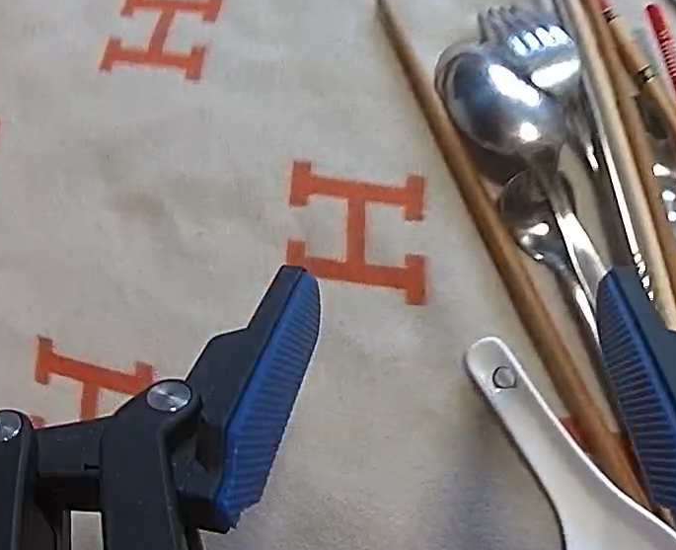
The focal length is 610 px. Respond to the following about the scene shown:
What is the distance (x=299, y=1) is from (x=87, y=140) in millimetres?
98

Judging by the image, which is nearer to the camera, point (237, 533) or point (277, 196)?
point (237, 533)

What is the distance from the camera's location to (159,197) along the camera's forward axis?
0.200 metres

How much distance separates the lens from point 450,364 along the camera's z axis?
0.596 feet

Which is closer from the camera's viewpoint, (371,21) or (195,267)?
(195,267)

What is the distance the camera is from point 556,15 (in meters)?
0.208

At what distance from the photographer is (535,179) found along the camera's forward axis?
0.186m

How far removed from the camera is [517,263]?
184mm

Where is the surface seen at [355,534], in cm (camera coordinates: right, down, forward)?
(0.2, 7.8, 17.0)

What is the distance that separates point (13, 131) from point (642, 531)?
257 millimetres

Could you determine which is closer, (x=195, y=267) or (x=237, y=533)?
(x=237, y=533)

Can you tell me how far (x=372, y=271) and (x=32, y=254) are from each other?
0.393 feet

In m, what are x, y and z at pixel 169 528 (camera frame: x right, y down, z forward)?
(-0.021, 0.032, 0.068)

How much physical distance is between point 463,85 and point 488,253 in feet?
0.194

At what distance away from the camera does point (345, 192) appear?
197mm

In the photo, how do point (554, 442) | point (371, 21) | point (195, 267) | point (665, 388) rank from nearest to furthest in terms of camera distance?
1. point (665, 388)
2. point (554, 442)
3. point (195, 267)
4. point (371, 21)

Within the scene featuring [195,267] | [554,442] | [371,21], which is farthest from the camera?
[371,21]

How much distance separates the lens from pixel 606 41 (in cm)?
19.0

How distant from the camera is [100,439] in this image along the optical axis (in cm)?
8.5

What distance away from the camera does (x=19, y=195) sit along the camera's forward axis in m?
0.203

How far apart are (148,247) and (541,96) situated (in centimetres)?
14.2

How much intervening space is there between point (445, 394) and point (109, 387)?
0.343ft

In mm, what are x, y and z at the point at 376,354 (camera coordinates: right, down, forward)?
(11, 24, 184)
